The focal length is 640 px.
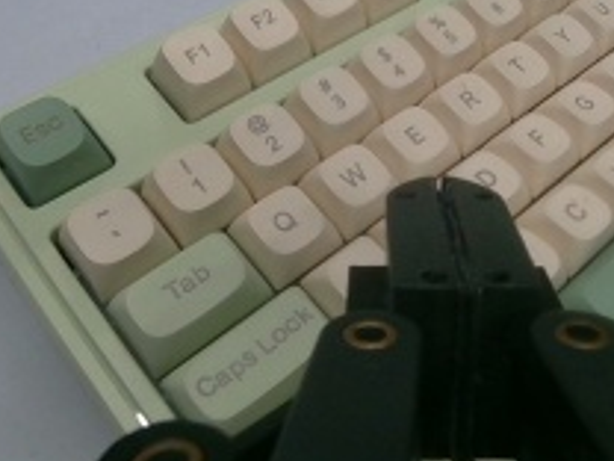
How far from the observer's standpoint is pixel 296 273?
13.3cm

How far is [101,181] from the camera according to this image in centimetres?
14.3

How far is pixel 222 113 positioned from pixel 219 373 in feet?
0.207

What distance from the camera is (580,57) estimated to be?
0.536 feet

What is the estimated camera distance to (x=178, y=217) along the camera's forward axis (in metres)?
0.134

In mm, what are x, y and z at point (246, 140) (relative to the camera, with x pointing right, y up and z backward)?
(-13, 20, -141)

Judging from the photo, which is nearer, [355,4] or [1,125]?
[1,125]

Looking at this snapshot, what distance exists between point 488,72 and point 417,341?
4.42 inches

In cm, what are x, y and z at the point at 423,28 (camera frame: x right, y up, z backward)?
(3.0, 5.2, -16.0)

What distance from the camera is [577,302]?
5.10 inches

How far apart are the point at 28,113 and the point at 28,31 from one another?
85 mm

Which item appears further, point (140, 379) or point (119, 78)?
point (119, 78)

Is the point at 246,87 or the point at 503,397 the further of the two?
the point at 246,87

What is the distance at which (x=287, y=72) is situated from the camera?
0.160 metres

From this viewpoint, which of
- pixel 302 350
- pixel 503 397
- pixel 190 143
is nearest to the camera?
pixel 503 397

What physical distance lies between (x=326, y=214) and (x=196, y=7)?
0.111 meters

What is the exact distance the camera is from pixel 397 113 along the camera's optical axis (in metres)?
0.154

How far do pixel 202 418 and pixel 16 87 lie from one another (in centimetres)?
12.8

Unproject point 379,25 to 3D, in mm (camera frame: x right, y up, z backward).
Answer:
(20, 56, -170)

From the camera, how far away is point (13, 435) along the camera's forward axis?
0.475ft

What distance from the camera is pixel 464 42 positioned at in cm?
16.0

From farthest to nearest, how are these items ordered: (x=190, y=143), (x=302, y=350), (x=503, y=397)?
(x=190, y=143) > (x=302, y=350) > (x=503, y=397)
